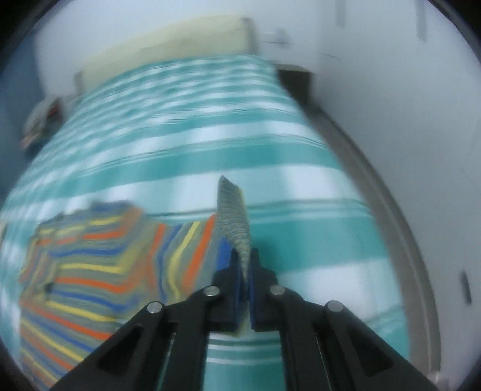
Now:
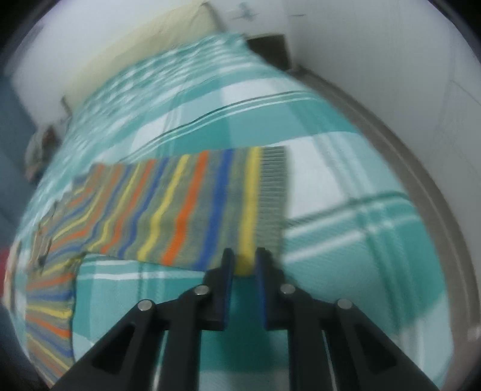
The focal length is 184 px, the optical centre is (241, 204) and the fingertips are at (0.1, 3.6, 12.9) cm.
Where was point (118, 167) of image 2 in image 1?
[162, 225]
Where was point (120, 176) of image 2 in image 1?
[164, 237]
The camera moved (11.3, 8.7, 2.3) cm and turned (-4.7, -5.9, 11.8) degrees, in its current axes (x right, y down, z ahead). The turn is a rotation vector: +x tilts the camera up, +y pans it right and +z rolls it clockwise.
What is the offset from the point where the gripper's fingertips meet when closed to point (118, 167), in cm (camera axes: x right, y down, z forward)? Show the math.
Match in image 1: (162, 225)
Lens distortion: too large to triangulate
Estimated depth ≈ 23.8 cm
Right of the camera ≈ -19.4 cm
Down from the camera ≈ -5.9 cm
From the fingertips = (right, down, depth) - fingertips = (-19.4, -5.9, 23.8) - (0.1, 3.6, 12.9) = (-19.5, -9.5, 10.9) cm
Between the fingers? no
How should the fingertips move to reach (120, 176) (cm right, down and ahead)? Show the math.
Match in image 1: (164, 237)
Lens distortion: too large to triangulate
Estimated depth ≈ 22.6 cm
Right of the camera ≈ -17.9 cm
Down from the camera ≈ -4.2 cm
From the fingertips = (right, down, depth) - fingertips = (-17.9, -4.2, 22.6) - (0.1, 3.6, 12.9) = (-18.0, -7.8, 9.7) cm
Between the fingers? no
